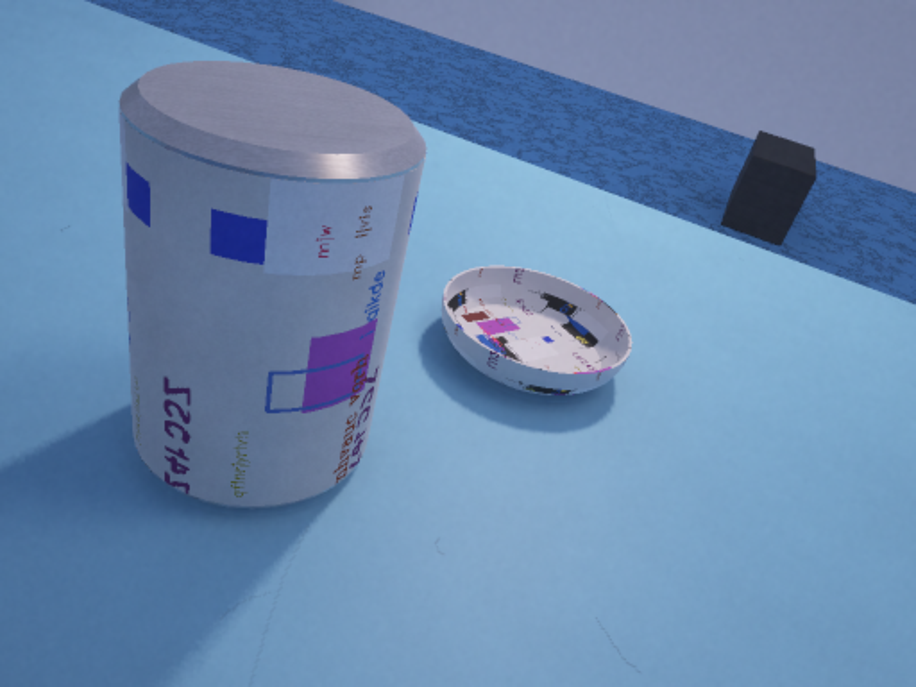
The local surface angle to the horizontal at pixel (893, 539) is 0 deg.
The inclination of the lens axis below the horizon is 33 deg.
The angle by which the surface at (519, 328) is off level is 0 deg.
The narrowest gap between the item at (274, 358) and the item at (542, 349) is 5 centimeters.
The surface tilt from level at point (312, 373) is 90 deg.
